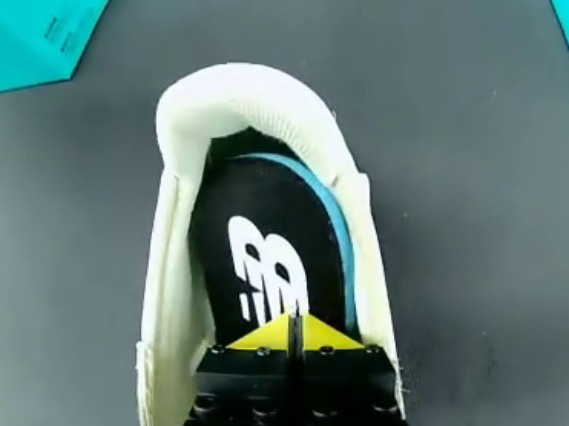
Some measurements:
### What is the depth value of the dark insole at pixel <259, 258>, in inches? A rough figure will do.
Roughly 5 inches.

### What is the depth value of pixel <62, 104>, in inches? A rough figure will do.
8 inches.

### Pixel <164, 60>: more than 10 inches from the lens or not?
No

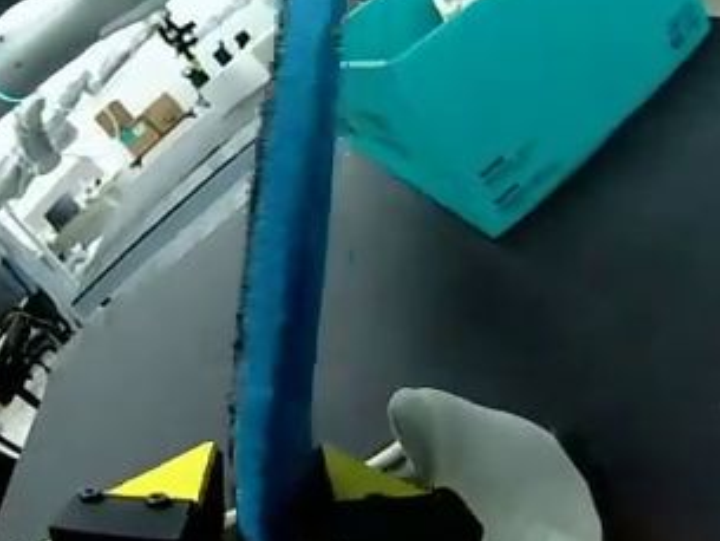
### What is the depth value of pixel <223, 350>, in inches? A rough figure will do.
Roughly 18 inches.

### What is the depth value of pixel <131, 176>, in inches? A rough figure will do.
158 inches.

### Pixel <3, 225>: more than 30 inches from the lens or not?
Yes

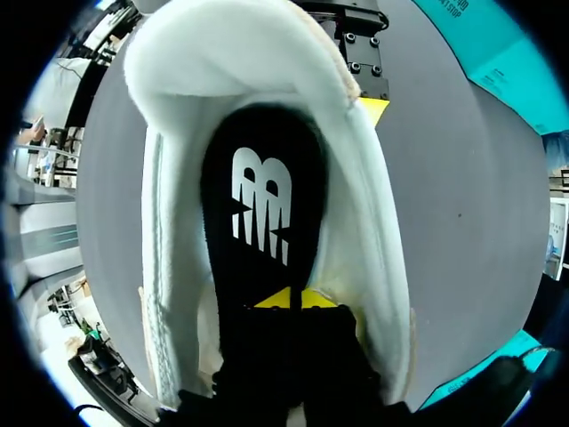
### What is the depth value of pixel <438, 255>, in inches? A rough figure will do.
Roughly 5 inches.

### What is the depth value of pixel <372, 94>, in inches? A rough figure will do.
3 inches.

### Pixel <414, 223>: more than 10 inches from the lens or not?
No

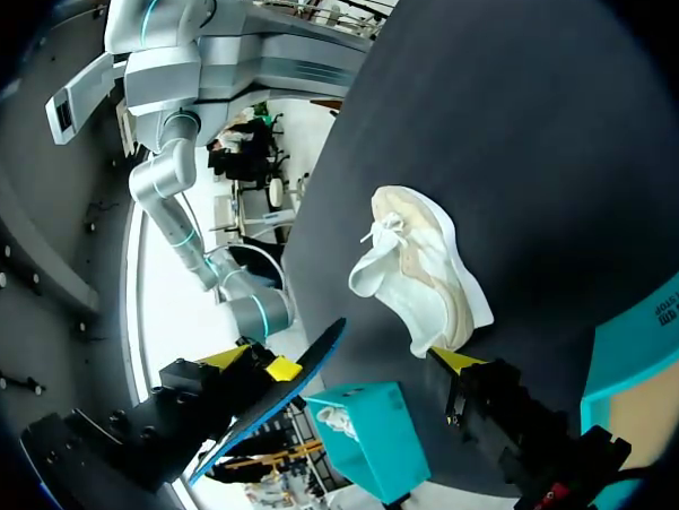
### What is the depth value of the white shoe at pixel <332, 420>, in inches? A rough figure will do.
Roughly 22 inches.

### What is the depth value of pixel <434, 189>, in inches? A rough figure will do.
14 inches.

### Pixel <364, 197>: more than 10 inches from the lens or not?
Yes

